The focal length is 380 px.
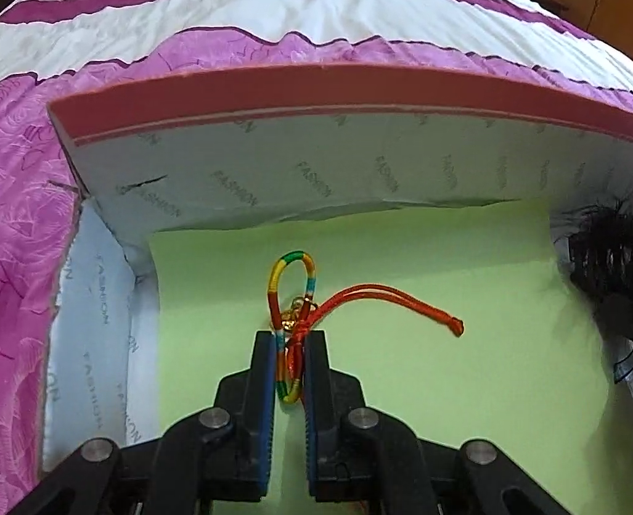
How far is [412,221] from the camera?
0.151m

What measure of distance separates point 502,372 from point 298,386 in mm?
82

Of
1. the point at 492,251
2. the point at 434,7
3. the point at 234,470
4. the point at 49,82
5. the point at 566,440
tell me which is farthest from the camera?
the point at 434,7

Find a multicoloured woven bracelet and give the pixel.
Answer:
(293,285)

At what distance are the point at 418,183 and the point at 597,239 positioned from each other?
3.80 inches

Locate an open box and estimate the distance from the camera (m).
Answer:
(355, 106), 0.101 m

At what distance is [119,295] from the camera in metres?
0.122

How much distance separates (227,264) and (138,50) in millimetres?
270

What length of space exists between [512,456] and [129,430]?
0.137 metres

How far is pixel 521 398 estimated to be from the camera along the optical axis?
0.416 feet

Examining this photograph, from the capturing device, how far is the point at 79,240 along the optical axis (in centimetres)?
9.4

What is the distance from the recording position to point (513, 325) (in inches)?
5.74

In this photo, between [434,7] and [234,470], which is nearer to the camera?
[234,470]

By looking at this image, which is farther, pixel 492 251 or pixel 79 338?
pixel 492 251

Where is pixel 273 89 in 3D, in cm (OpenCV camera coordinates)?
(-1.0, -4.3, 9.1)

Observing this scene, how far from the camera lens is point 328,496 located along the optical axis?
0.064 meters

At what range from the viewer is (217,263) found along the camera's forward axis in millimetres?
137

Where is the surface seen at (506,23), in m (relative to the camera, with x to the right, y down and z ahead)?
(0.330, -0.389, 0.492)

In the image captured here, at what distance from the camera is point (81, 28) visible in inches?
13.94
